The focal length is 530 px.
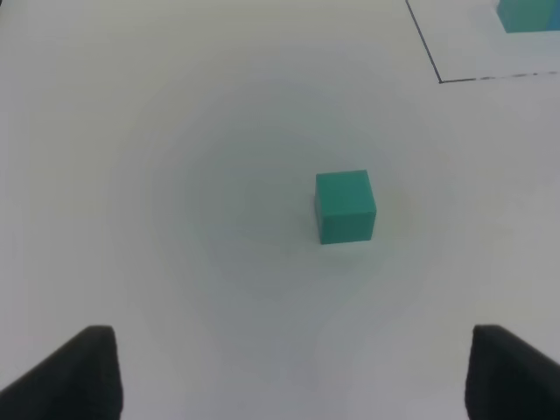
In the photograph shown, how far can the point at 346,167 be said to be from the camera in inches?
18.47

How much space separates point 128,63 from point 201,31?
0.09 m

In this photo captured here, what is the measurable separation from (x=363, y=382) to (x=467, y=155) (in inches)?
8.98

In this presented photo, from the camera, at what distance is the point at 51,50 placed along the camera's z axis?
570mm

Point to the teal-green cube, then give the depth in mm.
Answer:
(346,205), 394 mm

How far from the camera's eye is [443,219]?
0.44 metres

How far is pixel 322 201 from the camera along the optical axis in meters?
0.40

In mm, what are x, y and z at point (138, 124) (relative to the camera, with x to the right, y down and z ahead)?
(-133, -78, 504)

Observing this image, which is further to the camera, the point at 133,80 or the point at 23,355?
the point at 133,80

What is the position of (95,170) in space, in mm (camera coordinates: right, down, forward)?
(-162, -33, 474)

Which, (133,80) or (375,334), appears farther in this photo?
(133,80)

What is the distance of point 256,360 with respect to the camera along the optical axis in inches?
14.60

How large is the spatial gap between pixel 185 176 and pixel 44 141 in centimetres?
14.0

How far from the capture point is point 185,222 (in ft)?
1.44

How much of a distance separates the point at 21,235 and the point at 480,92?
43.4 cm

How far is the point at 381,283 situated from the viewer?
1.323 ft

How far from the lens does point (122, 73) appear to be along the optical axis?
0.55 metres

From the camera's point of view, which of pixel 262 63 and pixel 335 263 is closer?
pixel 335 263
